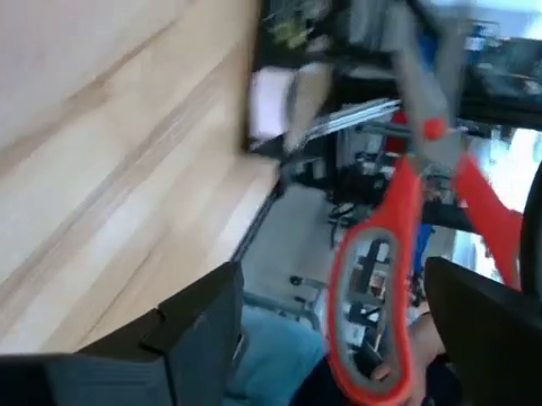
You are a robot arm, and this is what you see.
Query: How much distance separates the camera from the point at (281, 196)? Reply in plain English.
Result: 487 mm or so.
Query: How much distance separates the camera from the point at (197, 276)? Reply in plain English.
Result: 336 mm or so.
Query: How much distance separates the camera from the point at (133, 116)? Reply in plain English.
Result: 223 mm or so.
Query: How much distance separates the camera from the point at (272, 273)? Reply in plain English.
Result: 3070 mm or so.
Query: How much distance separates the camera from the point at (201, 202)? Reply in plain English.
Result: 312 mm or so.
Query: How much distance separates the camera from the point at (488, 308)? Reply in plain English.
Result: 72 mm or so.
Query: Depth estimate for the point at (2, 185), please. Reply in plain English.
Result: Somewhere near 165 mm.
